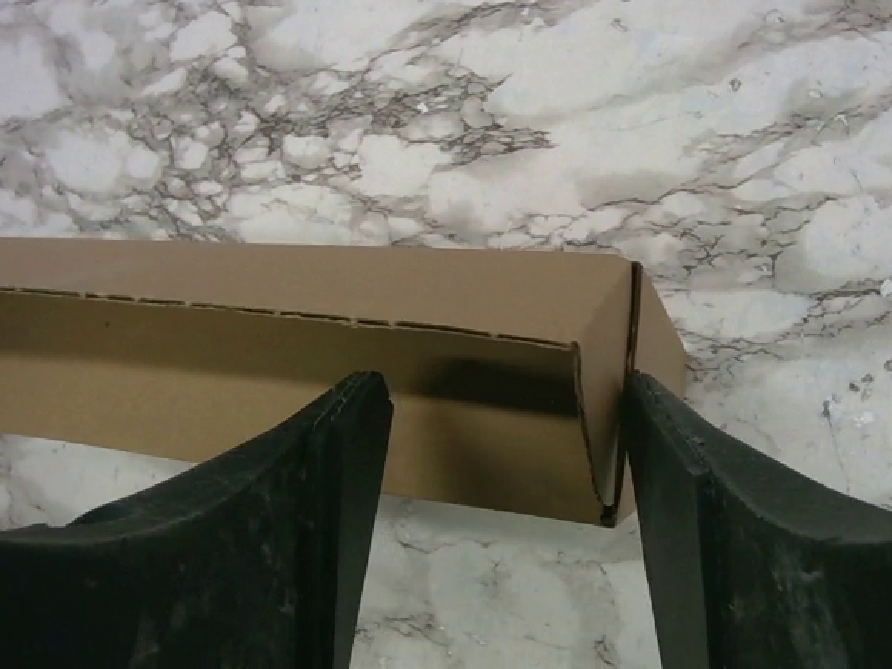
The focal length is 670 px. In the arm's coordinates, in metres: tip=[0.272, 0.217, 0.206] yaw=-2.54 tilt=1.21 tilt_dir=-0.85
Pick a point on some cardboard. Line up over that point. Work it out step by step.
Cardboard: pixel (146, 346)
Going straight down, the gripper lands at: (531, 403)
Offset right in the image ~ -0.124 m
Offset up in the image ~ 0.024 m
Image right, in the arm's axes = (cos(yaw), sin(yaw)) = (cos(-2.54), sin(-2.54)) = (-0.824, -0.566)
Image up, in the arm's axes = (-sin(yaw), cos(yaw)) = (0.566, -0.824)
Move = offset right * image right + offset up * image up = -0.124 * (-0.824, -0.566) + 0.024 * (0.566, -0.824) = (0.116, 0.050) m
Goal = tip + move = (0.272, 0.217) + (0.116, 0.050) = (0.388, 0.267) m
Length of the move = sqrt(0.116**2 + 0.050**2) = 0.126 m
Lined up before the move (within 0.02 m)? 0.126 >= 0.02, so no
